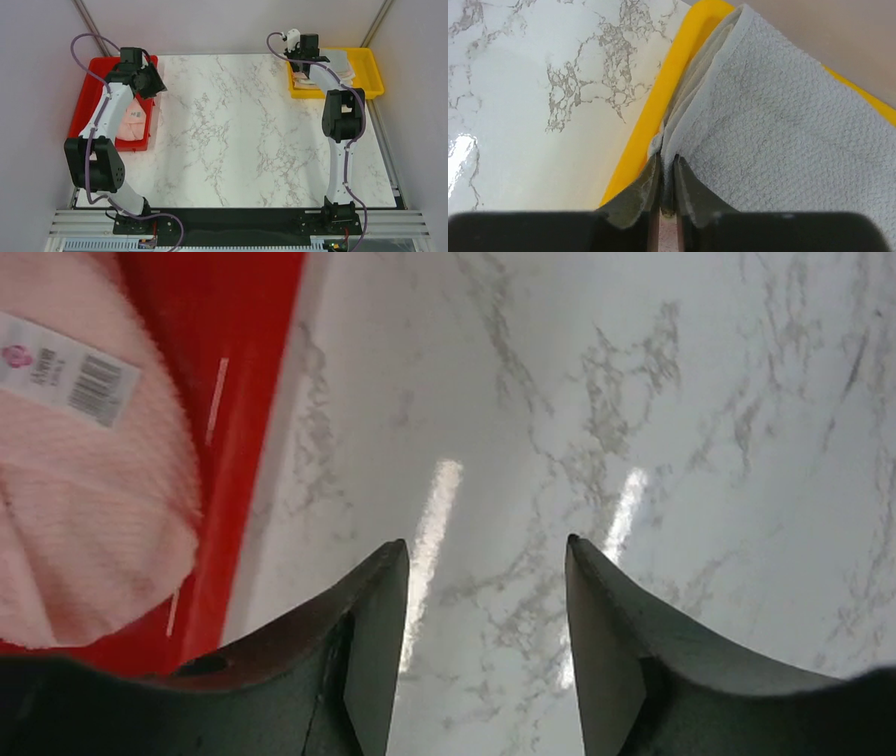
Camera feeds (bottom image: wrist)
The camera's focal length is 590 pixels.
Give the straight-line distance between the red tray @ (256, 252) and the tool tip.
7 inches.
